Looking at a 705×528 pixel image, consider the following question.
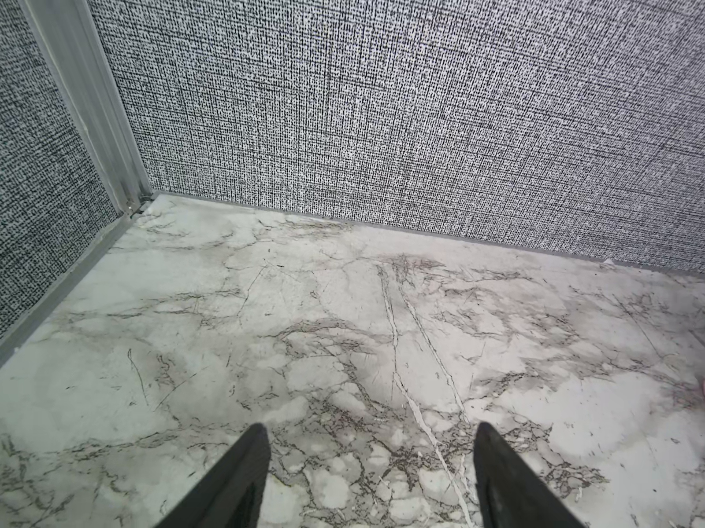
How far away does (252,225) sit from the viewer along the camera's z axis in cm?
43.1

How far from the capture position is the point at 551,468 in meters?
0.259

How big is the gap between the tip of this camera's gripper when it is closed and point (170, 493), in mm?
210

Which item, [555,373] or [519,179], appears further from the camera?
[519,179]

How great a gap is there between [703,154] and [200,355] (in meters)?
0.733

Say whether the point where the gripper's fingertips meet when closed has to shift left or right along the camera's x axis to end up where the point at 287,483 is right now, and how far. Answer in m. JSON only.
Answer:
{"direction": "left", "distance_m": 0.053}

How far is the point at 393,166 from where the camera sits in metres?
0.460

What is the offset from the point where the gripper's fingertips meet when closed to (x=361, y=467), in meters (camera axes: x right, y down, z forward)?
(0.005, 0.106, 0.150)

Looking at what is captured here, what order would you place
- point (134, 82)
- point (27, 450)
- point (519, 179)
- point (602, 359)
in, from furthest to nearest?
point (519, 179) → point (134, 82) → point (602, 359) → point (27, 450)

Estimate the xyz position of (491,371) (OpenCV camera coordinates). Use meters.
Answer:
(0.157, 0.113, 0.321)

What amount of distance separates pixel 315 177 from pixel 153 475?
0.382m

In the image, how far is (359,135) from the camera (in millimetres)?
433

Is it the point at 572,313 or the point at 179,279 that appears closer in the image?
the point at 179,279

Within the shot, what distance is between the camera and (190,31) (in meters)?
0.364

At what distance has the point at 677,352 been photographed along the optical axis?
37.9 cm

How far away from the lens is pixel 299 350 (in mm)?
308

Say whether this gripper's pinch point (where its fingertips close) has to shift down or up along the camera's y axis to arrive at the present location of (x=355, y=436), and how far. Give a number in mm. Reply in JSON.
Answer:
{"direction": "down", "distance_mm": 90}

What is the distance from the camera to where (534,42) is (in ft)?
1.165

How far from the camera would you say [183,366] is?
0.920ft

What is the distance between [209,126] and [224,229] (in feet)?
0.465

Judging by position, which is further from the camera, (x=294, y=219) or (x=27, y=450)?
(x=294, y=219)

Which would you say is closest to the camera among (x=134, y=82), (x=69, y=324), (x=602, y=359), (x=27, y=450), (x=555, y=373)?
(x=27, y=450)

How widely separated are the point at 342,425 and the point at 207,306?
0.613ft

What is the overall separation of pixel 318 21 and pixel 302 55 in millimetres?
39

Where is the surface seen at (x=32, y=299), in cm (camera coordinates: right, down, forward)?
(-36.6, 3.8, 35.7)

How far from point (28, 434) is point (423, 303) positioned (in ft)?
1.221

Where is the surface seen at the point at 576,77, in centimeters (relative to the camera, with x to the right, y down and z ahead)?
(29.2, -22.8, 37.5)
